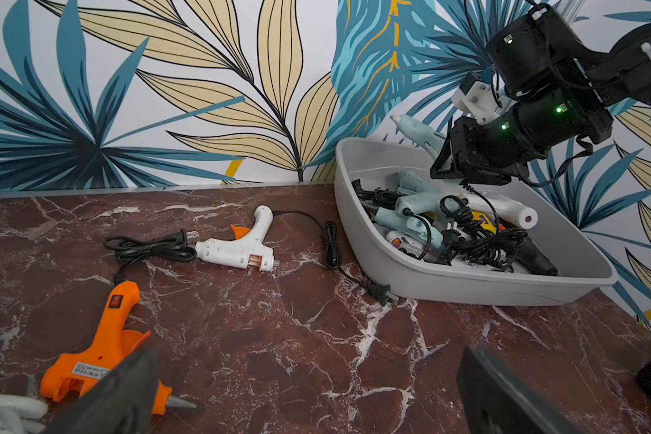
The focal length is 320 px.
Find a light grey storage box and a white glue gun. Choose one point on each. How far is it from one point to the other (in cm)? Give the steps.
Light grey storage box: pixel (372, 161), depth ≈ 67.9 cm
White glue gun: pixel (243, 254), depth ≈ 42.5 cm
Difference in the image plane ≈ 25.9 cm
Depth difference = 67.9 - 42.5 = 25.4 cm
Straight-line distance = √(difference in the image plane² + depth difference²) = √(25.9² + 25.4²) = 36.3 cm
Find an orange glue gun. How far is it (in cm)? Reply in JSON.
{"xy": [78, 370], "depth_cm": 27.4}
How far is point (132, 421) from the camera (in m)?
0.08
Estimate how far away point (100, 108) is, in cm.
44.1
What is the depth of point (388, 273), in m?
0.44
